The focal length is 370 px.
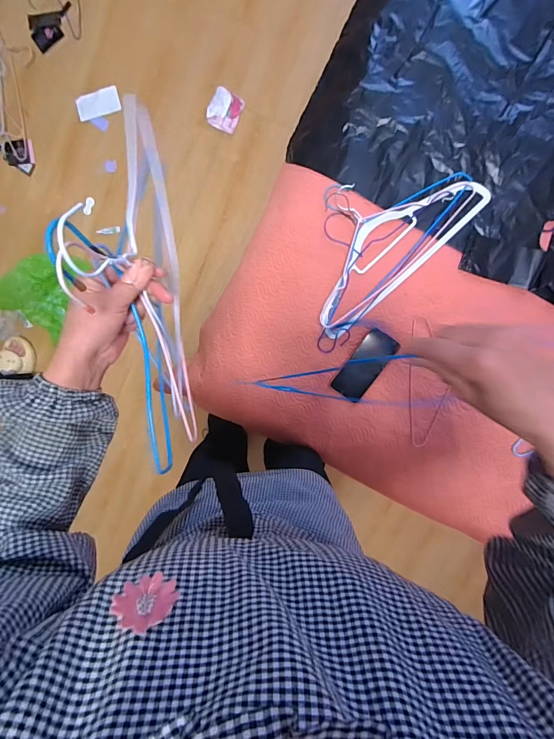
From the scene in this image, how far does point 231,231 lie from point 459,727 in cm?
128.0

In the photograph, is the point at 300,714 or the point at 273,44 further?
the point at 273,44

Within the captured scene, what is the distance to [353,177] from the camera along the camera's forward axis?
0.754 meters

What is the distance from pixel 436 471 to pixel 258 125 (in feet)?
3.920

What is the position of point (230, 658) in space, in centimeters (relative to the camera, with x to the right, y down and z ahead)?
(-2.4, 15.2, 19.5)

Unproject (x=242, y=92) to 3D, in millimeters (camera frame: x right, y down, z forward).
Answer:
(-114, -926, 1233)

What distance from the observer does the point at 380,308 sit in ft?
2.557

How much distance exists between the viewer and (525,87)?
2.325ft

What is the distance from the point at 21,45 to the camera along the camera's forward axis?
125.3cm

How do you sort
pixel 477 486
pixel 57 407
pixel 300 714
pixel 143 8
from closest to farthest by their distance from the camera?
1. pixel 300 714
2. pixel 57 407
3. pixel 477 486
4. pixel 143 8

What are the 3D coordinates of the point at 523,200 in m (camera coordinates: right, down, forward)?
(0.490, -0.335, 0.733)

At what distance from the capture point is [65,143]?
1305 millimetres

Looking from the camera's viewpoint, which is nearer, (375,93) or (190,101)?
(375,93)

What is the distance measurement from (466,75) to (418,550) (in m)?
1.354

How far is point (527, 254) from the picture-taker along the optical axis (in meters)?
0.744

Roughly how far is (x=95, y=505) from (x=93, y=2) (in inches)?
70.25

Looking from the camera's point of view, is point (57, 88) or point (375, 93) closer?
point (375, 93)

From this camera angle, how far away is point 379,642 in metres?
0.212

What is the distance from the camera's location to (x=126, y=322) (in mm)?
375

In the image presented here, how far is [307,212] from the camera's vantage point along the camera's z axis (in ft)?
2.541

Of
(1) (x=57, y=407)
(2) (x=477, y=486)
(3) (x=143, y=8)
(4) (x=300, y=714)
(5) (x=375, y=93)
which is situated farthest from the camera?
(3) (x=143, y=8)

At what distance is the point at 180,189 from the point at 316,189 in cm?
69.5

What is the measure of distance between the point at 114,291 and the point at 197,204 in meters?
1.045
